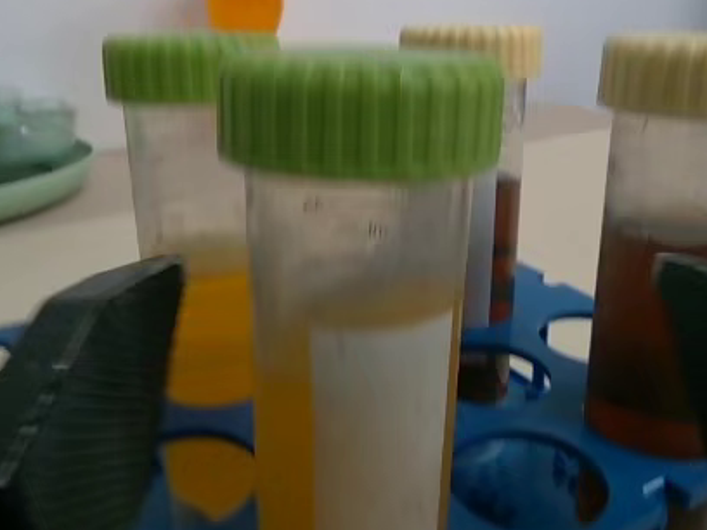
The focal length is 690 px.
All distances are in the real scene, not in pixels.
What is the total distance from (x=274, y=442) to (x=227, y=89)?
4.6cm

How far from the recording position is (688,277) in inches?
3.66

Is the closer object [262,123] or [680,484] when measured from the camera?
[262,123]

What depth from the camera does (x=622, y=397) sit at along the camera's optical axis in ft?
0.414

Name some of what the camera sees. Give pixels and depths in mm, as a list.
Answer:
- green-capped yellow tube (357, 323): 82 mm

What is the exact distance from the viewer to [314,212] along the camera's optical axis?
0.079 meters

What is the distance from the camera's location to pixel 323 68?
0.235 feet

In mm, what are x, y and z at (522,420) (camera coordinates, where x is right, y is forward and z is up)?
(33, 135, -30)

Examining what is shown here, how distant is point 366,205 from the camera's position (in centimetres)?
7.8

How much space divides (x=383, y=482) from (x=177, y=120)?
73 millimetres

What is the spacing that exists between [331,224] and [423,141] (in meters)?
0.015

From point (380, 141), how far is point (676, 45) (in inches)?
2.39

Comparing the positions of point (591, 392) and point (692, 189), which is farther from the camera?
point (591, 392)

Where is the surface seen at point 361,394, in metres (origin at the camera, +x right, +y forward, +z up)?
(0.001, 0.084, -0.016)

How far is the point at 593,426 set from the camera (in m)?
0.132

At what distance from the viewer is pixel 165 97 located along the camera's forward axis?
0.120m

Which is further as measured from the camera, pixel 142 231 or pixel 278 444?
pixel 142 231

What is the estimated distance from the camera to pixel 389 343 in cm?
8.3
